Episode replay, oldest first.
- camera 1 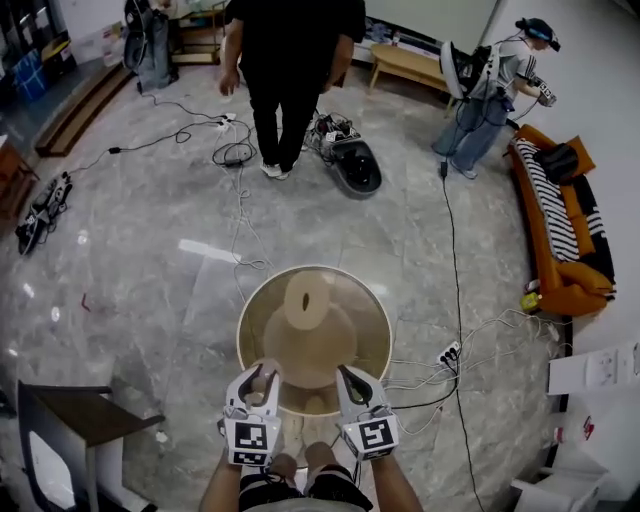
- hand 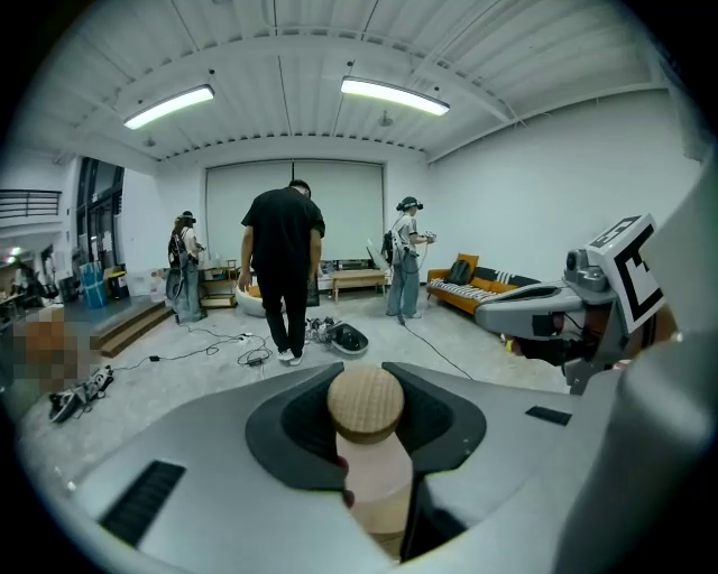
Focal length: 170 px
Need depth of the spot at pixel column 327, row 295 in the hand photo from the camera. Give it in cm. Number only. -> 326
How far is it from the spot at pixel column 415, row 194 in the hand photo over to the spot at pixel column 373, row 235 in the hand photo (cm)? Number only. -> 130
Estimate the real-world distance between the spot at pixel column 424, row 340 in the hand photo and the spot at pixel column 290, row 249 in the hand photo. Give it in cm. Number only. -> 162
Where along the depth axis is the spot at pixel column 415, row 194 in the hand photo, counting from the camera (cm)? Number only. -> 329
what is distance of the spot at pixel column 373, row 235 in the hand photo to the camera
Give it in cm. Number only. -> 347
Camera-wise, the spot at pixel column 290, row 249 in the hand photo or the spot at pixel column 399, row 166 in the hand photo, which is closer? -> spot at pixel column 290, row 249 in the hand photo
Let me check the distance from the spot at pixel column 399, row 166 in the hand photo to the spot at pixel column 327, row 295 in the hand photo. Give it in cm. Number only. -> 305
